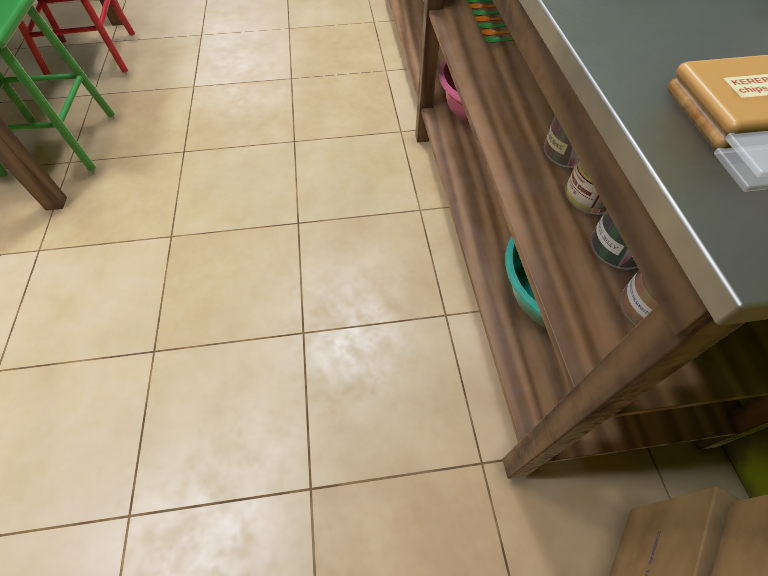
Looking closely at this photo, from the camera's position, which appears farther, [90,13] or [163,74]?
[163,74]

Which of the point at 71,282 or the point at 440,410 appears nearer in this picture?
the point at 440,410

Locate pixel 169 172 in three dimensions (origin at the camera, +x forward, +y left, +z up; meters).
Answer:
(1.535, 0.735, 0.396)

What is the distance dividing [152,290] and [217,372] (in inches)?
13.45

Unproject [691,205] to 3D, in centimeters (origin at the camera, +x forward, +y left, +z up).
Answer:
(37.3, -25.6, 6.9)

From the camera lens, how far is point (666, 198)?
38.1 centimetres

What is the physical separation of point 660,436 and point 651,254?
0.672 metres

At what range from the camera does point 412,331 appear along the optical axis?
3.952 feet

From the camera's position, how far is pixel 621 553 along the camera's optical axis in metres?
0.901

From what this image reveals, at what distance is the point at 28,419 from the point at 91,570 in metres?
0.403

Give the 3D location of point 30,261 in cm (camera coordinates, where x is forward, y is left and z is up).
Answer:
(133.3, 105.1, 7.9)

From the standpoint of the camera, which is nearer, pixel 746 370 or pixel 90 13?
pixel 746 370

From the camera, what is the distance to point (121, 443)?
104.8 cm

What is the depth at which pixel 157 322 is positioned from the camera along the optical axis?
1.221 metres

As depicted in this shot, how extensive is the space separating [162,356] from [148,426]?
0.181 metres

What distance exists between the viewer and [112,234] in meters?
1.388

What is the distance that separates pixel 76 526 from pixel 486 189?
4.215 ft

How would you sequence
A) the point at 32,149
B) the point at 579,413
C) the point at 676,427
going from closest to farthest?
the point at 579,413
the point at 676,427
the point at 32,149

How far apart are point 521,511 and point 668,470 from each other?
14.02 inches

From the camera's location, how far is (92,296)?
1266 mm

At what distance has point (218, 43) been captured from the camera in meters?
1.970

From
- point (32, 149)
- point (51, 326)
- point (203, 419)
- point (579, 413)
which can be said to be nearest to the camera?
point (579, 413)

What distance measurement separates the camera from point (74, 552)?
930mm
